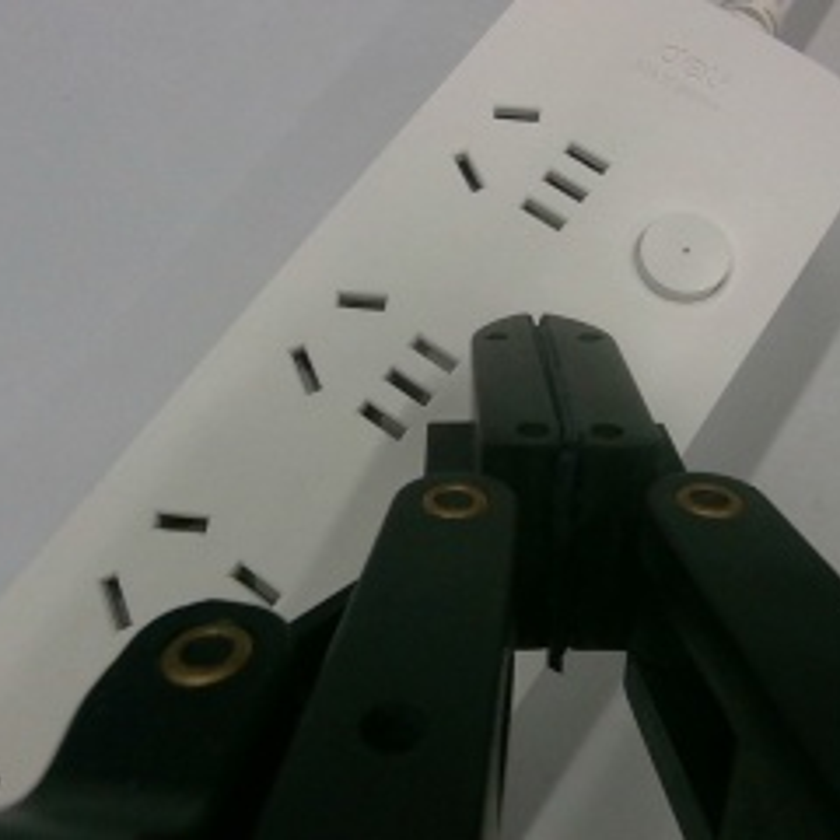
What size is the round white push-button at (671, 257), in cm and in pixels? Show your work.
Real size ≈ 1.4 cm
Edge pixels: (638, 257), (729, 257)
Apparent size = 729 - 638 = 91 px
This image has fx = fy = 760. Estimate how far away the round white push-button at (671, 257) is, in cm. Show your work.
Depth = focal length × real size / apparent size = 760 × 1.4 / 91 = 11.7 cm
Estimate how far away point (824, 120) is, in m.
0.128
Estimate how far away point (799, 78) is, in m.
0.130
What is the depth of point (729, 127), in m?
0.127
